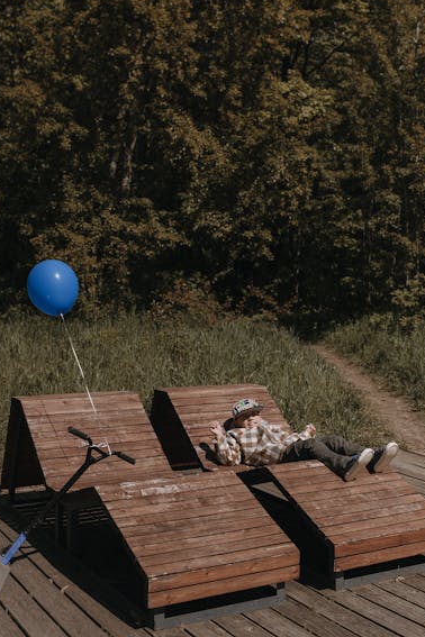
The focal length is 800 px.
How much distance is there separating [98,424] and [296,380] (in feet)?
13.8

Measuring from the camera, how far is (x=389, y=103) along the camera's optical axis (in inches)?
634

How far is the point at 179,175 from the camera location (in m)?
18.7

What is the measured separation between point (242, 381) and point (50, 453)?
4.31 metres

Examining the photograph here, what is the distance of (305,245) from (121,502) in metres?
15.6

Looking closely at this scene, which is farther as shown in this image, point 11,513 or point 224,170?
point 224,170

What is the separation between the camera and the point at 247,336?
1261cm

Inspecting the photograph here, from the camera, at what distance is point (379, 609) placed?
459cm

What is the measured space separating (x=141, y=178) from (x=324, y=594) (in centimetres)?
1549

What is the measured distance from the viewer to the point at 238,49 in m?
18.3

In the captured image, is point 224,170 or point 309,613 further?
point 224,170

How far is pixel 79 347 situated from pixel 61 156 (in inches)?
340

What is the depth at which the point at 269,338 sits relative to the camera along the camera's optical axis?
1273 centimetres

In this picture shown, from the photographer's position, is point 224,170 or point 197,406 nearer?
point 197,406

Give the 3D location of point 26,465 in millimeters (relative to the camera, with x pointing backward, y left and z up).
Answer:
(-6261, 1457, -1153)

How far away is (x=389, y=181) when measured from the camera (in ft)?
52.8

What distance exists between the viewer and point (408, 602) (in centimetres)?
468

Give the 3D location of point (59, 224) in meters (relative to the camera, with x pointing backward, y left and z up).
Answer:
(-17.52, 3.36, 2.07)

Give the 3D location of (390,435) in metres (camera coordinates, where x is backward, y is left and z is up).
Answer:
(-9.26, -2.05, -1.35)

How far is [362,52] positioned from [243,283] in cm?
644

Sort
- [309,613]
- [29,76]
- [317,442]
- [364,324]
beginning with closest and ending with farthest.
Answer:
[309,613] < [317,442] < [364,324] < [29,76]

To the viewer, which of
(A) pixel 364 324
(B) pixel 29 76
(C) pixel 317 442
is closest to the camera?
(C) pixel 317 442

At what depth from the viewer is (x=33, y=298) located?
721cm
